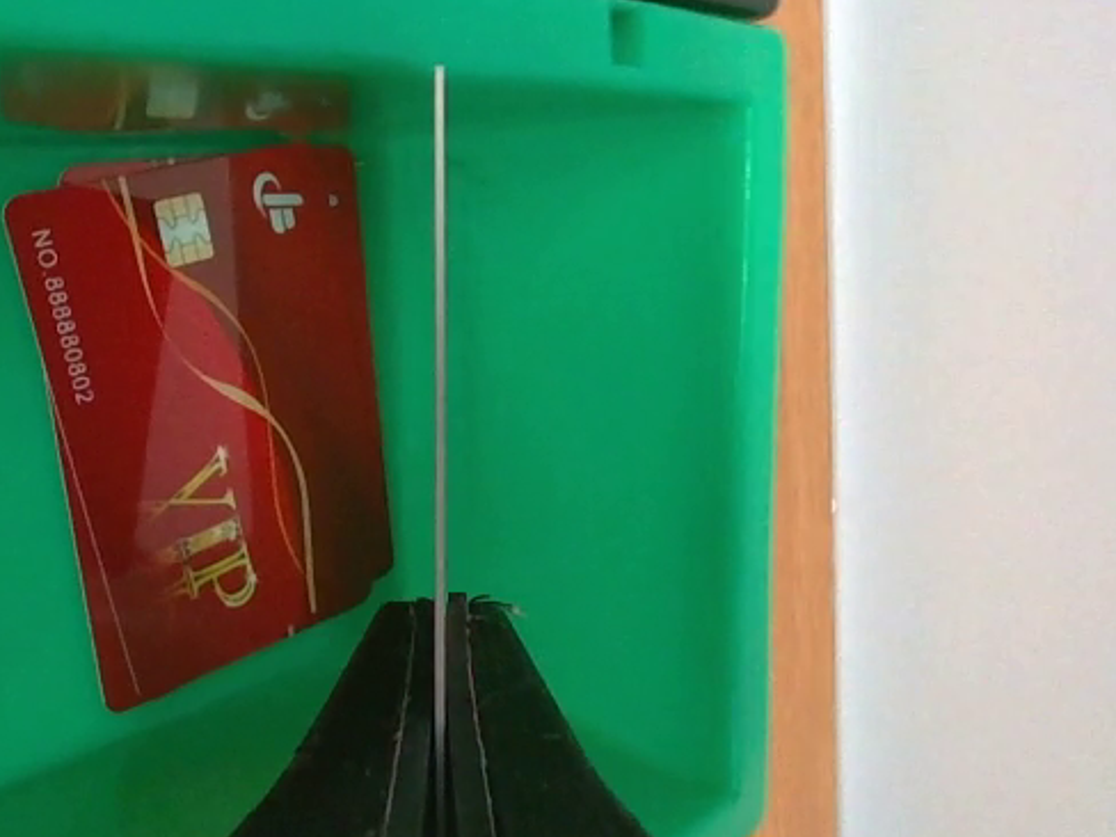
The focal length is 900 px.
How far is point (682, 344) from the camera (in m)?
0.128
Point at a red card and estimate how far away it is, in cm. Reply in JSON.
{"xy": [197, 291], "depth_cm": 14.9}
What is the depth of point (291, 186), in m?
0.159
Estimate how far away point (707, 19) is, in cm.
11.0
